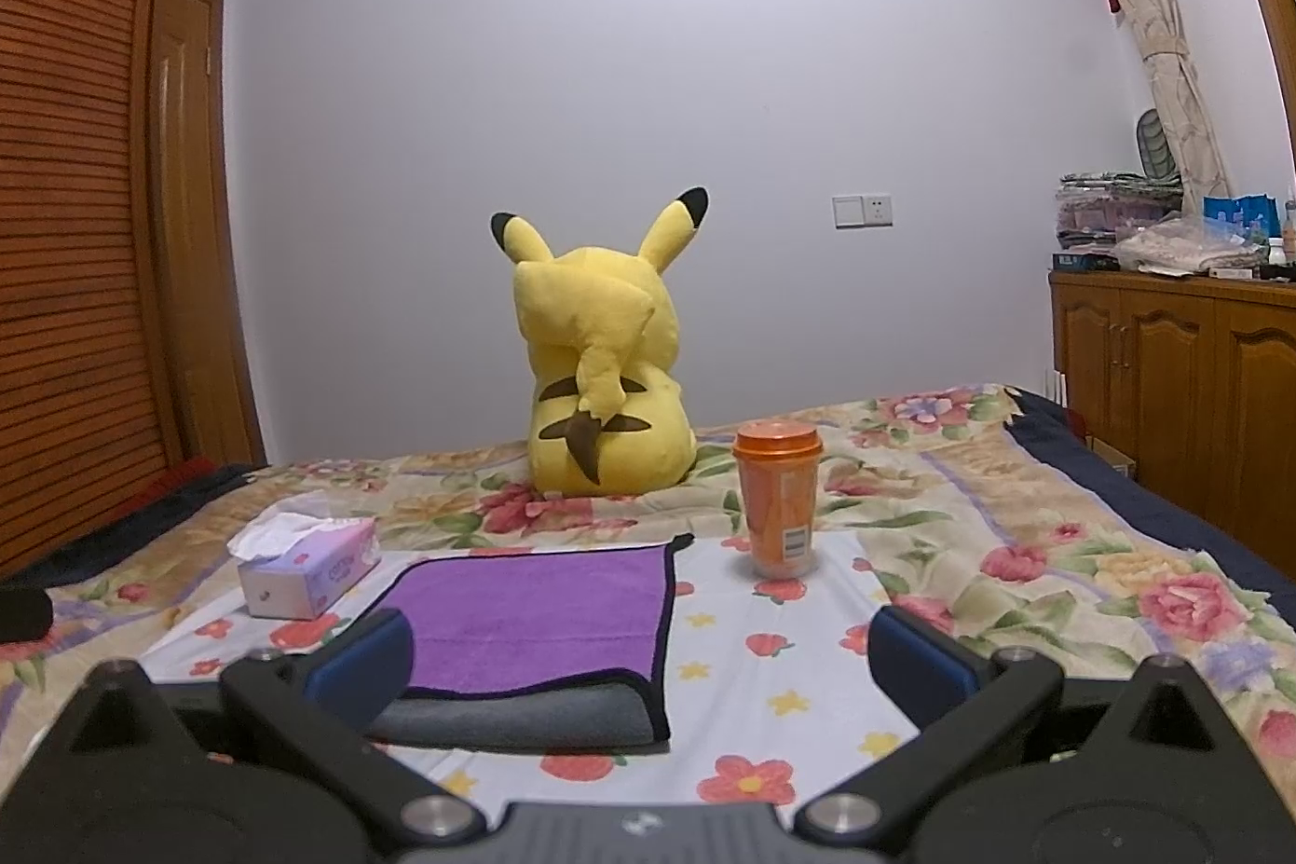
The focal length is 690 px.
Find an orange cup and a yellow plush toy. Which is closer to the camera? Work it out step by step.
Orange cup: at (778, 456), depth ≈ 58.9 cm
Yellow plush toy: at (596, 317), depth ≈ 89.9 cm
Depths: 58.9 < 89.9
Answer: orange cup
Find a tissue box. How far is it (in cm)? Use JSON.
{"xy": [322, 565], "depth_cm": 62.8}
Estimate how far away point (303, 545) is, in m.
0.64
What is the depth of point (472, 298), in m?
1.95
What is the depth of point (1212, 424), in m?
1.09
